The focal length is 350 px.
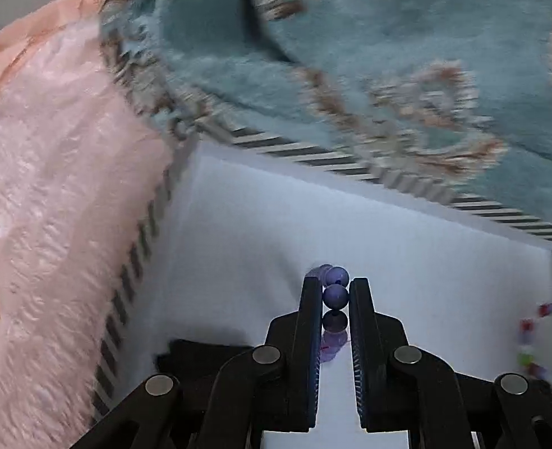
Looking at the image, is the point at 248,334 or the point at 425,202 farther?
the point at 425,202

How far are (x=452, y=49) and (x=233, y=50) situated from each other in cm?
18.2

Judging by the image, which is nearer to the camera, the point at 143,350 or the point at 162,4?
the point at 143,350

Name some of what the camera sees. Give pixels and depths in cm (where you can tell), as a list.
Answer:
- multicoloured bead bracelet (528, 337)
- purple bead bracelet (335, 297)
- teal patterned blanket (449, 8): 20.5 cm

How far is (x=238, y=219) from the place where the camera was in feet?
0.712

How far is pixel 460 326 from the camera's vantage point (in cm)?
20.5

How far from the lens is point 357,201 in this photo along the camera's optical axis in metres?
0.233

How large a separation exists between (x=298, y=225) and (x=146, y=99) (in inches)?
5.91

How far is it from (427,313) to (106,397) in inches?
7.73

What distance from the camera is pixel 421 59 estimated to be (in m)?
0.238

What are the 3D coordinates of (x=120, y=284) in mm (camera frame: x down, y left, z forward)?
(29, 77, 156)

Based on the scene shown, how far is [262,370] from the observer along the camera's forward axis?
0.235ft

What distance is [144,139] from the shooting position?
0.789ft

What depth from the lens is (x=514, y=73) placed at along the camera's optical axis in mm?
219

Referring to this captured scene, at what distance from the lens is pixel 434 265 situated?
0.729 feet

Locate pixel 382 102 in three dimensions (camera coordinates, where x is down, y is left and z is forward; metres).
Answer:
(-0.098, -0.083, 0.255)

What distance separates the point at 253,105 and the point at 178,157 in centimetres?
9.3

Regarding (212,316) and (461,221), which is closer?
(212,316)
